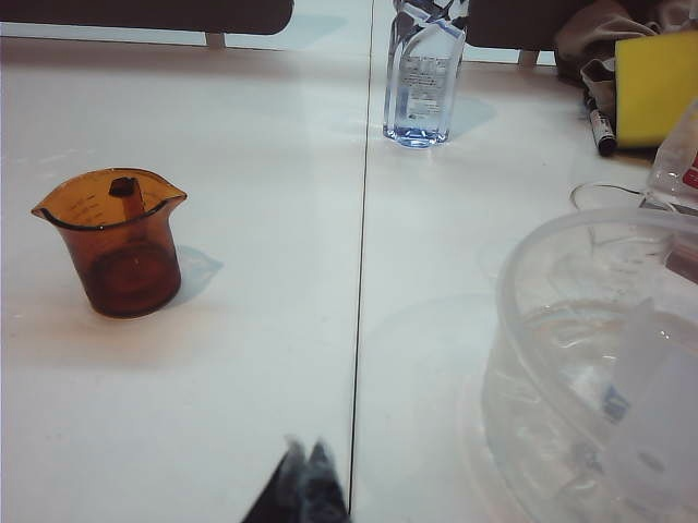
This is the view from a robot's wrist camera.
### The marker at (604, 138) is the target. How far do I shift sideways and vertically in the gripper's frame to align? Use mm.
216 mm right and 54 mm down

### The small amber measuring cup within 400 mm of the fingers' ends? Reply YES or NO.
YES

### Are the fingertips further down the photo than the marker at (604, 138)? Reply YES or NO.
YES

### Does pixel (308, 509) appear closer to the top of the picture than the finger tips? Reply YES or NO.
NO

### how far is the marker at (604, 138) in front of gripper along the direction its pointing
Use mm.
roughly 363 mm

